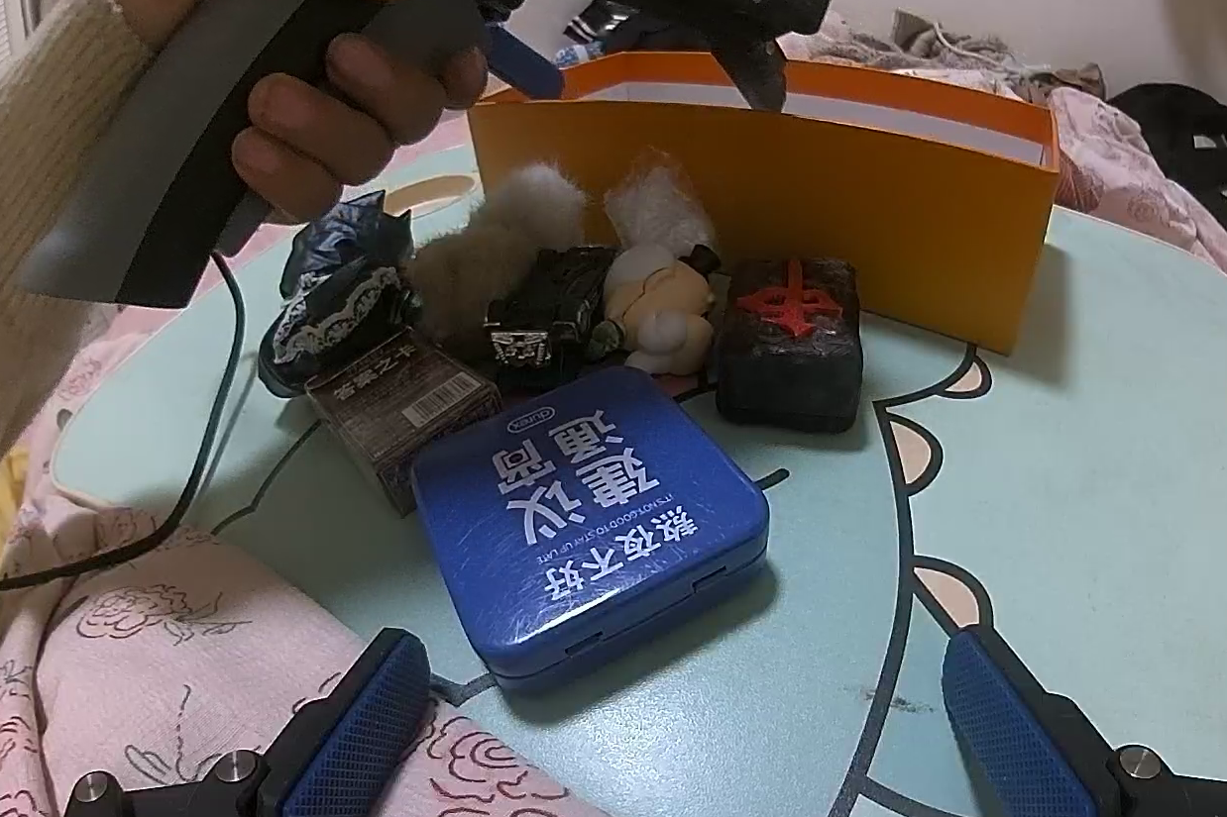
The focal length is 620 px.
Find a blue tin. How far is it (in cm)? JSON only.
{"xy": [588, 519], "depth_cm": 12.7}
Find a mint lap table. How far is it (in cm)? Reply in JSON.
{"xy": [1133, 479], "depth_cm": 15.8}
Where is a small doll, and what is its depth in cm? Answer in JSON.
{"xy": [657, 301], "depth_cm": 17.6}
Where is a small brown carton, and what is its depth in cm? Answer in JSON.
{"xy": [399, 400], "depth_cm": 15.6}
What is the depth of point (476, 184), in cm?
31.7
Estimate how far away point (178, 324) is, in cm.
23.2
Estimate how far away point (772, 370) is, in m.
0.159
